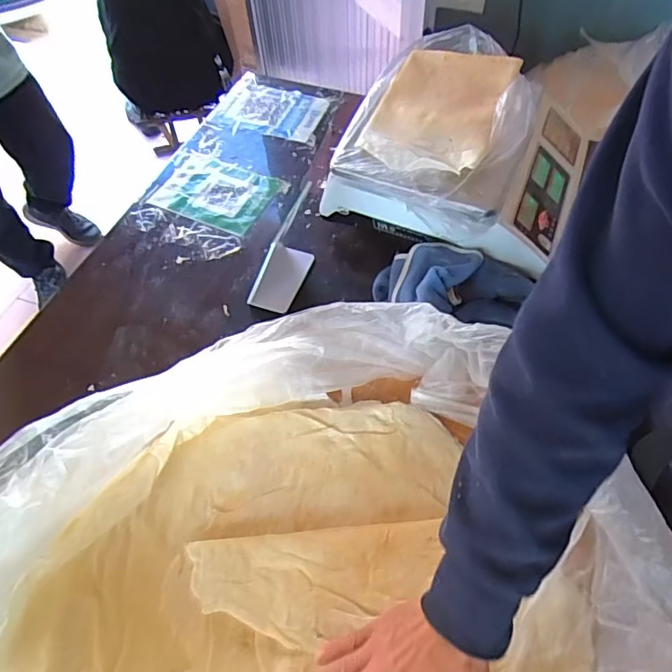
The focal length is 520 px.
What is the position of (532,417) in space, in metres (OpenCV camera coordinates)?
(0.131, 0.054, 0.340)

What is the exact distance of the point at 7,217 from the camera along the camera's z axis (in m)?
1.380

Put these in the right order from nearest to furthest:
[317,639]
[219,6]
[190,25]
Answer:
[317,639]
[190,25]
[219,6]

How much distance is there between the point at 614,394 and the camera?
322mm

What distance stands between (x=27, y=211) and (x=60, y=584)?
4.805ft

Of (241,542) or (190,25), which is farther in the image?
(190,25)

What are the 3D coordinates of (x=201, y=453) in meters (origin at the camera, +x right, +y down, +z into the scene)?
(-0.145, 0.127, 0.576)

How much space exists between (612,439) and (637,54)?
3.683 feet

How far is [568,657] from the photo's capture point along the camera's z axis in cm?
45.2

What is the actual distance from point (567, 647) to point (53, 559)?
46.9cm

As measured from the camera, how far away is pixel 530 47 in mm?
1452

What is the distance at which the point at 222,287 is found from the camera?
2.395 ft

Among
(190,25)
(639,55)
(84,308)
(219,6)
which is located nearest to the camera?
(84,308)

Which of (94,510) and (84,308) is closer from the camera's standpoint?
(94,510)

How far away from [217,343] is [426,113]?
0.422m

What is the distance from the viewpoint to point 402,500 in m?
0.550

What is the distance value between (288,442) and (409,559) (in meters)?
0.176

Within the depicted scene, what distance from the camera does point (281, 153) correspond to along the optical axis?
88.2cm

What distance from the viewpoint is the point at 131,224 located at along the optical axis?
0.800 m

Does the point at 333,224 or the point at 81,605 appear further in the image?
the point at 333,224

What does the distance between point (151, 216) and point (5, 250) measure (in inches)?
33.59

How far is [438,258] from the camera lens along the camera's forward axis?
66.1 centimetres

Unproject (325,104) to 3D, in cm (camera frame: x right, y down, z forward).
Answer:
(-1.9, -43.4, 95.8)
